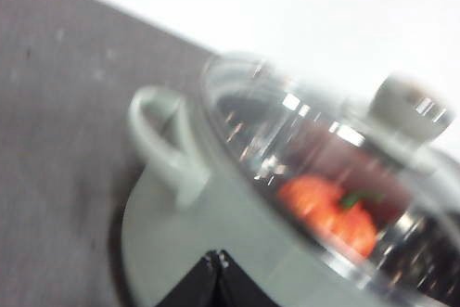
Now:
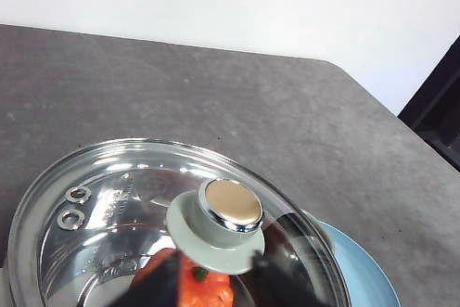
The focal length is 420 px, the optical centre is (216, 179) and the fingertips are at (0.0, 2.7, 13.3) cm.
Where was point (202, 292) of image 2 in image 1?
[341, 219]
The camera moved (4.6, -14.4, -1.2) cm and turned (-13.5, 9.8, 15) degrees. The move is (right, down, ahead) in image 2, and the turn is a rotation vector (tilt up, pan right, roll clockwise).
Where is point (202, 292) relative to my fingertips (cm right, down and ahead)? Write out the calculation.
Same point in image 1: (341, 219)
Lens distortion: small
Without the rotation = (341, 219) rotated by (13.5, -9.8, -15) degrees = (261, 97)
Parallax in y = 97 − 292 = -195 px
Pixels from centre = 97 − 179 = -82 px
Depth = (focal length × move down − pixels from centre × move ahead) / parallax = (420 × (-14.4) − (-82) × (-1.2)) / (-195) = (-6048 − 98.4) / (-195) = -6146.4 / (-195) = 31.5 cm
Right of the camera = (x − centre x) × depth / focal length = (202 − 216) × 31.5 / 420 = -1.1 cm
Down from the camera = (y − centre y) × depth / focal length = (292 − 179) × 31.5 / 420 = 8.5 cm
From the fingertips = (right, down, depth) − fingertips = (-1.1, 8.5, 31.5) − (0.0, 2.7, 13.3) = (-1.1, 5.8, 18.2) cm
Between the fingers? no
